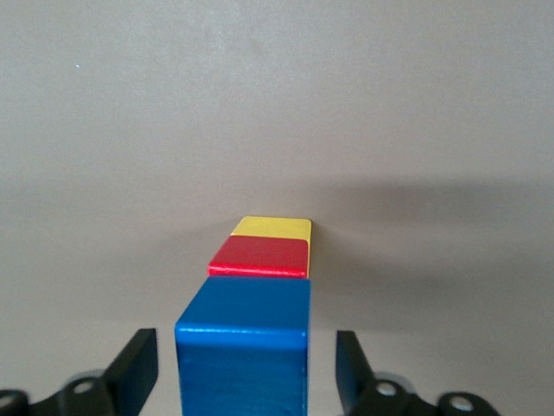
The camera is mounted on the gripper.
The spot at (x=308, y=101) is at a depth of 10 inches.
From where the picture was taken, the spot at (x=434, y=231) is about 11 inches away.
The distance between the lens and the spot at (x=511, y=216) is 10 inches.
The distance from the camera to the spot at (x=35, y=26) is 10 inches.
